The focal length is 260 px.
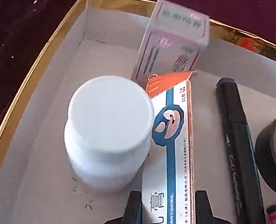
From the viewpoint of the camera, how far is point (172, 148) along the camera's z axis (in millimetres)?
105

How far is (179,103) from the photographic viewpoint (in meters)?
0.115

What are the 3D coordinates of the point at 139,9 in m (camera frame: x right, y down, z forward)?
(0.000, -0.064, 0.152)

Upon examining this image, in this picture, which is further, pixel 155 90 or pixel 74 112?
pixel 155 90

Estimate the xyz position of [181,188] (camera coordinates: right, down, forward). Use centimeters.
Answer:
(1.6, 2.9, 9.3)

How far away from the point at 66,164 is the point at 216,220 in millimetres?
82

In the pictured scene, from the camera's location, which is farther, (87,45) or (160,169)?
(87,45)

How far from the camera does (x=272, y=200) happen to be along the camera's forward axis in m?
0.139

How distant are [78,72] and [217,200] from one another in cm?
11.6

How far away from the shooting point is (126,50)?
177 millimetres

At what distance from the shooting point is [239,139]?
14.6 centimetres

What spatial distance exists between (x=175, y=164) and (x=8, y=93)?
0.357 feet

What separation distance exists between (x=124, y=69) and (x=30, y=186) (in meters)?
0.094

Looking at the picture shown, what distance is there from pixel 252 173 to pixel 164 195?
0.067 m

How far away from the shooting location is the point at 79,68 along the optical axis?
163 mm

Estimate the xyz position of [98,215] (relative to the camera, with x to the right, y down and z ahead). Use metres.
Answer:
(-0.021, 0.052, 0.121)

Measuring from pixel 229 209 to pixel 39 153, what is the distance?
111mm

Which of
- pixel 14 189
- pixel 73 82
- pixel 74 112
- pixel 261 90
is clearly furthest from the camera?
pixel 261 90

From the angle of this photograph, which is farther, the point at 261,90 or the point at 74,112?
the point at 261,90

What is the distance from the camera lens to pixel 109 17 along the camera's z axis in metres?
0.160

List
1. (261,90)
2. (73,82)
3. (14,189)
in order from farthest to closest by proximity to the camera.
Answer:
(261,90) > (73,82) > (14,189)

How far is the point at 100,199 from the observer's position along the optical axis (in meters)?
0.125

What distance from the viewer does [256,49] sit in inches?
6.31
